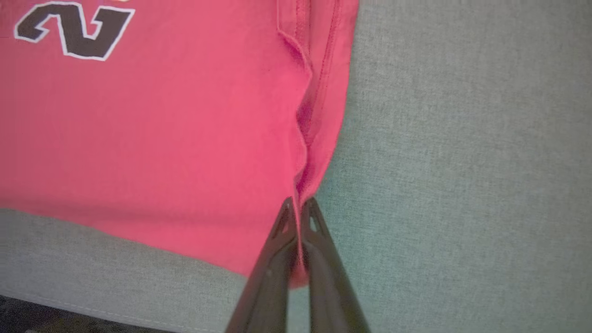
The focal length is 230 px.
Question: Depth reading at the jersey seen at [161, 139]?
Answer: Around 6.0 inches.

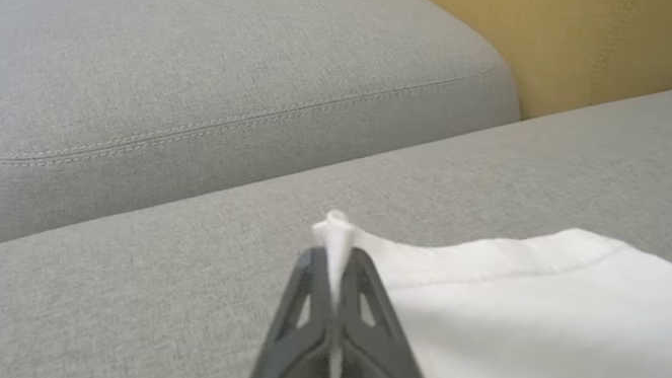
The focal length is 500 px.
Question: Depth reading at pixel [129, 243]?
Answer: Around 9.9 inches.

